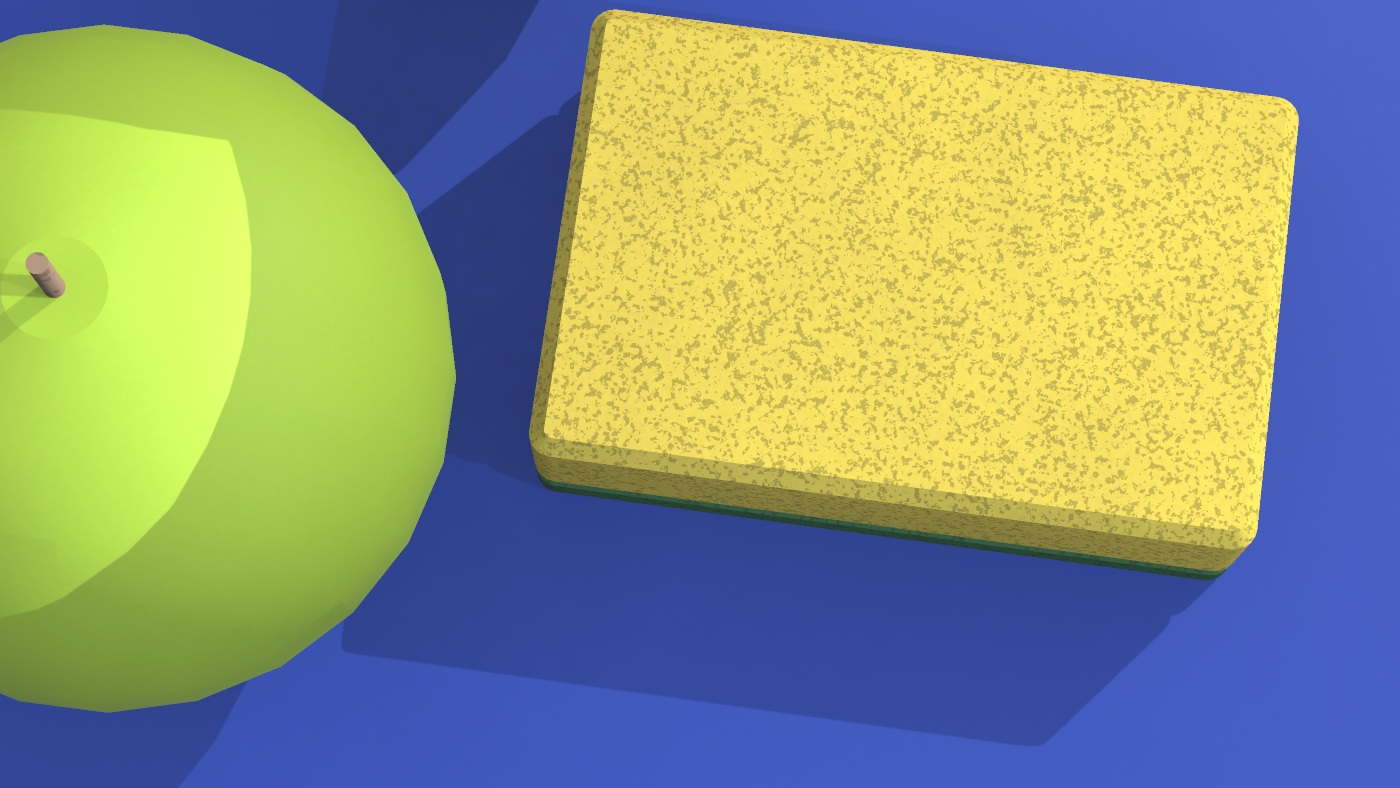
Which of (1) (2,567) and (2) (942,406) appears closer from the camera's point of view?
(1) (2,567)

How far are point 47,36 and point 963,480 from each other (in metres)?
0.126

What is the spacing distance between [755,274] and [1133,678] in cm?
7.5

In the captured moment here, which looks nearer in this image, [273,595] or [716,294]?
[273,595]

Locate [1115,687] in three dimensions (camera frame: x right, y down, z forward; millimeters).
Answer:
(55, 39, 437)

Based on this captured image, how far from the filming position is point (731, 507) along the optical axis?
0.437m

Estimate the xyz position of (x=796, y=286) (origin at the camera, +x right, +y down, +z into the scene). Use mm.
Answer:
(12, -14, 422)

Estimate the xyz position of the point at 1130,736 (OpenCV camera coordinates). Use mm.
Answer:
(57, 45, 435)

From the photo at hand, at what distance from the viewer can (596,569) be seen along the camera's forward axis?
44.0cm

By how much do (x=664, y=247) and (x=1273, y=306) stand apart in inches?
3.10

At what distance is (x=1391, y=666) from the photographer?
0.437 meters

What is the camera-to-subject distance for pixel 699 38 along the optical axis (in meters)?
0.430

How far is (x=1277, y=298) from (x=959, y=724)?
70 mm

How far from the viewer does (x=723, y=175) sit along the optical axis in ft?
1.397

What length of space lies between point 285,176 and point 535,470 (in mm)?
76

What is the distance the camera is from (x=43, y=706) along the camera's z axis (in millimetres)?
436

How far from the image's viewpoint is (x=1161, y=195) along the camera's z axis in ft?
1.396

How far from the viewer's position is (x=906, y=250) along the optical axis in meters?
0.424

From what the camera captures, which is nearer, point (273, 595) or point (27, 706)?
point (273, 595)

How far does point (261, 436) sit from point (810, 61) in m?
0.098

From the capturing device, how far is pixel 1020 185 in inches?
16.76
